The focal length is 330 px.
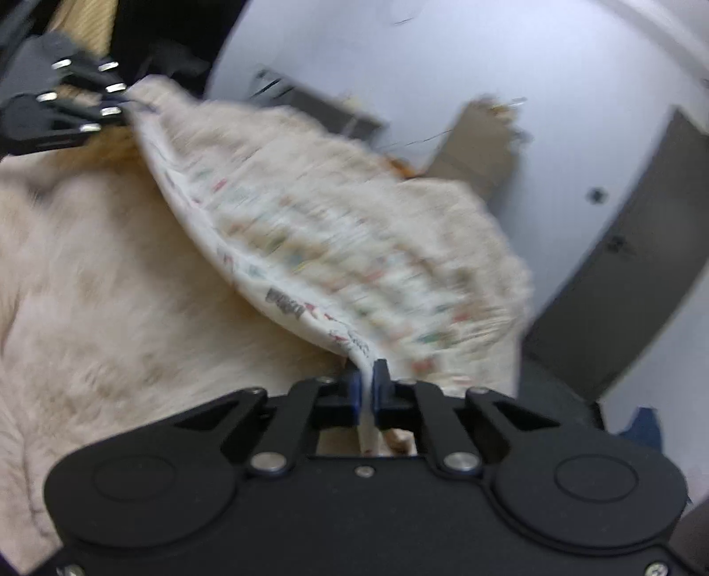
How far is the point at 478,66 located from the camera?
5.130ft

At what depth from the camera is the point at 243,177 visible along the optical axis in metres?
0.649

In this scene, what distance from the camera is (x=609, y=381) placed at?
155.2 centimetres

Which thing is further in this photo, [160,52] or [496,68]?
[496,68]

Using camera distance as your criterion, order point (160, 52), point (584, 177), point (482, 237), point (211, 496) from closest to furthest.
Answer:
point (211, 496)
point (482, 237)
point (160, 52)
point (584, 177)

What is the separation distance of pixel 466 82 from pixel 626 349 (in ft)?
6.086

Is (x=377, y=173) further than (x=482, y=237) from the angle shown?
Yes

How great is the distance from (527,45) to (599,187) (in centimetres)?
95.3

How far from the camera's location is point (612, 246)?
56.24 inches

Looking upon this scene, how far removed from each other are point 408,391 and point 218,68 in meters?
2.574

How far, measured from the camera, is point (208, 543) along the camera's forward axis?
3.4 centimetres

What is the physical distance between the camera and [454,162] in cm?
150.6

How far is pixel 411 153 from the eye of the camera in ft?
6.262

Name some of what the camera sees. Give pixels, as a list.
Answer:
- fluffy blanket [102, 284]
- garment [337, 248]

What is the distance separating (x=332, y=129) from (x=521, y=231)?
1.287 m

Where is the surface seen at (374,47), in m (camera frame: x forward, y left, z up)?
(1.819, -0.062, 1.687)

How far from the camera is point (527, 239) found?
5.581 feet

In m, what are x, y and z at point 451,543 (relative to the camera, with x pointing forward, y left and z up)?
(0.037, -0.013, -0.037)
